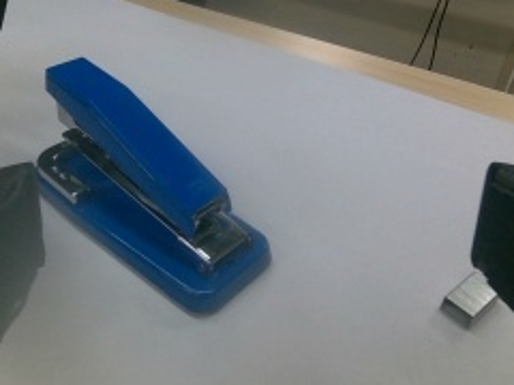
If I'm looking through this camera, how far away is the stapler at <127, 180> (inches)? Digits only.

8.5

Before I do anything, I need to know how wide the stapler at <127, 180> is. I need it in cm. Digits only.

6.2

